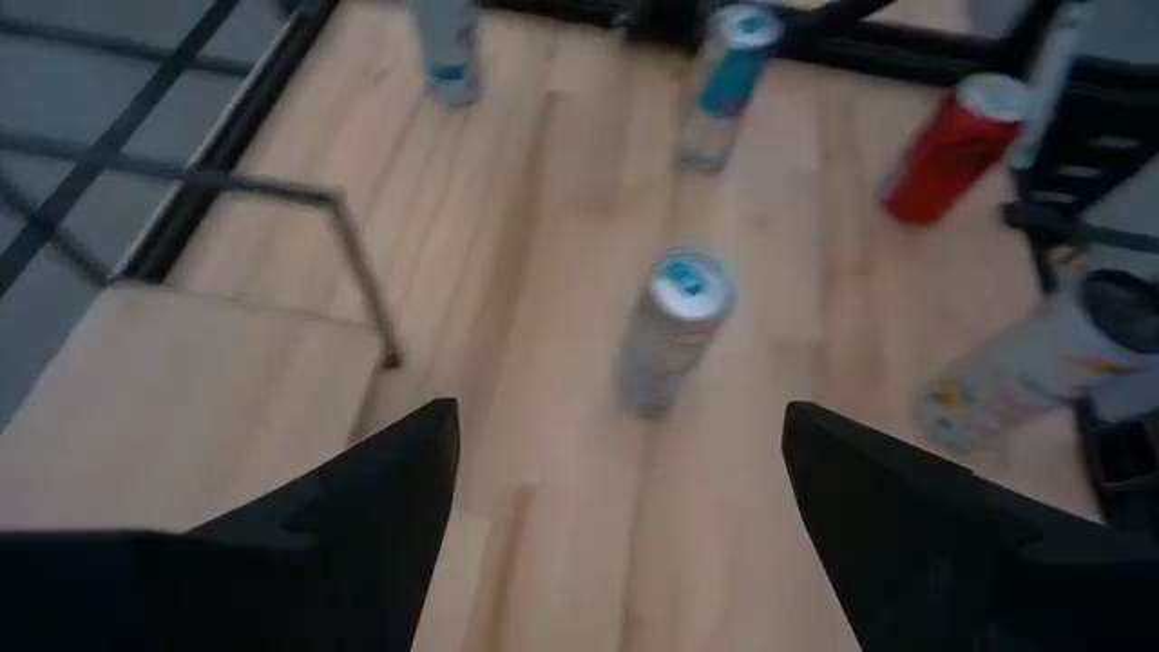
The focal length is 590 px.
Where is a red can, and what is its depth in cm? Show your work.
Location: (967, 134)
Edges: (926, 124), (986, 171)
Size in pixels = √((986 - 926)² + (171 - 124)²) = 76 px
Actual size ≈ 6.3 cm
Distance = focal length · actual size / size in pixels = 590 · 6.3 / 76 = 48.9 cm
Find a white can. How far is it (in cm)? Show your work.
Location: (440, 47)
Edges: (422, 52), (476, 51)
Size in pixels = √((476 - 422)² + (52 - 51)²) = 54 px
Actual size ≈ 4.8 cm
Distance = focal length · actual size / size in pixels = 590 · 4.8 / 54 = 52.4 cm
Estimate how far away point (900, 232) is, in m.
0.54
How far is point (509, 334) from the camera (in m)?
0.46
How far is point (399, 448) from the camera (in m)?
0.08
